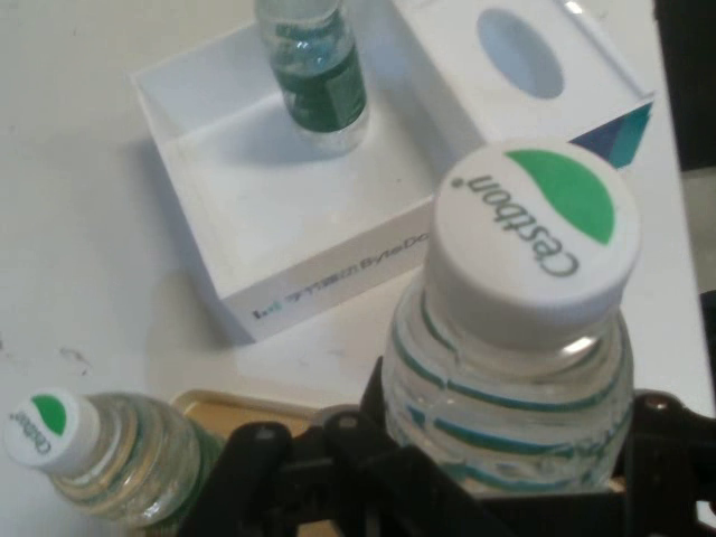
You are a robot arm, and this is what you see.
**Question:** Point to any box.
**Answer:** (324, 281)

**Question:** Camera-to-surface at (291, 495) range? (Unit: millimeters)
**Answer:** 125

**Question:** What's the length of the vector from the surface at (333, 243) to the surface at (368, 251)? (Unit: millimeters)
**Answer:** 30

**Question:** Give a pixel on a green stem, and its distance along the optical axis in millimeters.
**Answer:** Can't see any green stem

